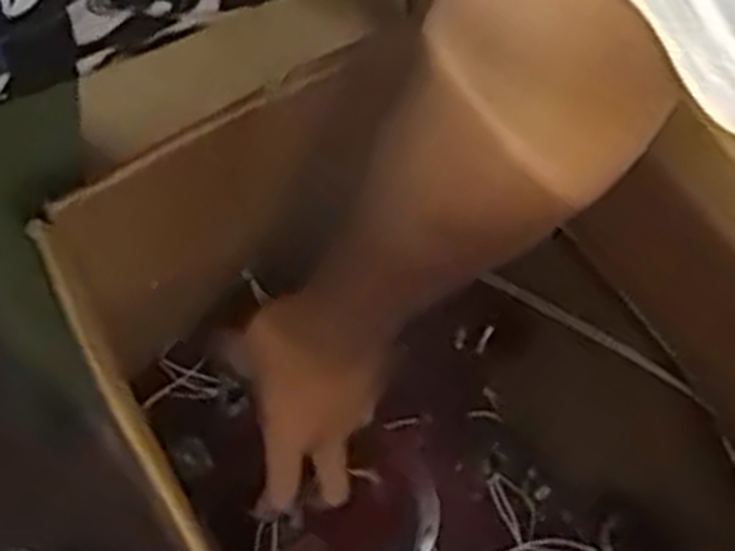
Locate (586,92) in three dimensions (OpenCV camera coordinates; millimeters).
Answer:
(60, -50, 332)

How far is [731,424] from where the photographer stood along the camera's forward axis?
0.596 metres

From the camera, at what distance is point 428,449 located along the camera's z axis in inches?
30.43

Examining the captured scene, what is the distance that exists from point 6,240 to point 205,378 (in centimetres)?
18.4

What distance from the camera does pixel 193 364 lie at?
71.6 cm

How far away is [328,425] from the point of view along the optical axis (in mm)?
634

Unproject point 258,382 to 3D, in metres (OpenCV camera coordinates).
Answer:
(-0.064, 0.062, 0.624)

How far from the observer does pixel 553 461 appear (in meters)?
0.788

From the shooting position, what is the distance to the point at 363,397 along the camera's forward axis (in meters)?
0.635

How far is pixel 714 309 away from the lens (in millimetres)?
573

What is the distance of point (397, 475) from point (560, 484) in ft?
0.437

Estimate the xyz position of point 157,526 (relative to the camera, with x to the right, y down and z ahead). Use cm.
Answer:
(-15.9, 18.9, 80.0)

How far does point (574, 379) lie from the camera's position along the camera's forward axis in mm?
768

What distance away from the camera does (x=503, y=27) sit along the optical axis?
1.074ft
